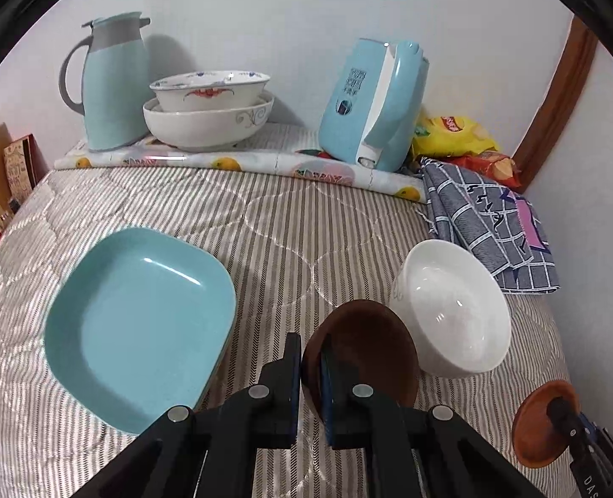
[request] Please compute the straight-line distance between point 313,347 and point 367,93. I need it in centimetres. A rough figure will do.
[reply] 32 centimetres
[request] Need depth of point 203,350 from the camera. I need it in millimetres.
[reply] 162 millimetres
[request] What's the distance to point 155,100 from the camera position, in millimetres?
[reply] 305 millimetres
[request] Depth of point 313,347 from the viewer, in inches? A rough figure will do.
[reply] 4 inches
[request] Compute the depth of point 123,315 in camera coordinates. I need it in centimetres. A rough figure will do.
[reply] 16 centimetres
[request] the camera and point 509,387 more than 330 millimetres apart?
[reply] nope
